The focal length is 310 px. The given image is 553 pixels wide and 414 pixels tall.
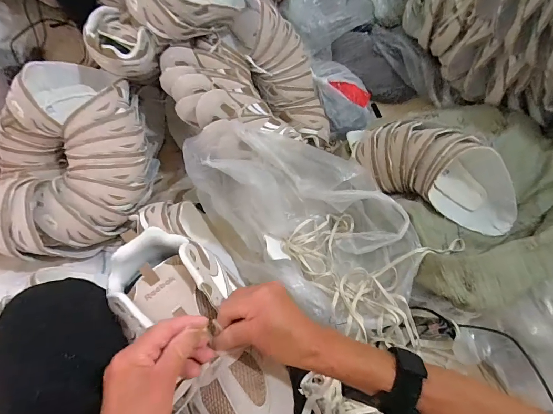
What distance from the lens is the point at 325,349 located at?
10.63 inches

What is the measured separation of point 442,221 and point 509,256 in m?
0.135

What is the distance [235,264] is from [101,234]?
0.947ft

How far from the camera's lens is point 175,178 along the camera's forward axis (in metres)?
0.827

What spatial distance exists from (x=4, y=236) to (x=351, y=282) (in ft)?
2.182

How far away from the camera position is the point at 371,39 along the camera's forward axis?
0.991 m

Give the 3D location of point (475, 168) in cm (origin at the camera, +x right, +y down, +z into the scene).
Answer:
(45.5, -8.8, 69.9)

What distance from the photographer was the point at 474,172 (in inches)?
27.78

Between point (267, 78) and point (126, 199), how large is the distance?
18.03 inches

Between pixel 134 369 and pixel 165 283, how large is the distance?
0.338 feet

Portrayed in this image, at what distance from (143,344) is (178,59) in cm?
66.6

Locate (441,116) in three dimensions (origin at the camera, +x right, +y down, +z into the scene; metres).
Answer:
(0.428, -0.236, 0.796)

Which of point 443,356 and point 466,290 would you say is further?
point 443,356

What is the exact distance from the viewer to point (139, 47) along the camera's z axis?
0.673 meters

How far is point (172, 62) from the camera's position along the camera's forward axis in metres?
0.713

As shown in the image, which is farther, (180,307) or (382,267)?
(382,267)

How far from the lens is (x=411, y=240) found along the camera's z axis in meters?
0.636

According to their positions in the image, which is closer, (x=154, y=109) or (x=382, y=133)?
(x=382, y=133)

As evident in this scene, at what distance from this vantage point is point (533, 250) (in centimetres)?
58.5

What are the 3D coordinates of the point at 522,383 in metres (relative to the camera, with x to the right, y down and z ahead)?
(0.451, 0.324, 0.560)

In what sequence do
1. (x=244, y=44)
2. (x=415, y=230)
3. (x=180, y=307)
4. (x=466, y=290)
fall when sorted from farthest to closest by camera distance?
(x=244, y=44), (x=415, y=230), (x=466, y=290), (x=180, y=307)

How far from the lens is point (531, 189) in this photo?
0.724m

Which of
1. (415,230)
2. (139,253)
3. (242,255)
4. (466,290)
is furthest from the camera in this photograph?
(242,255)
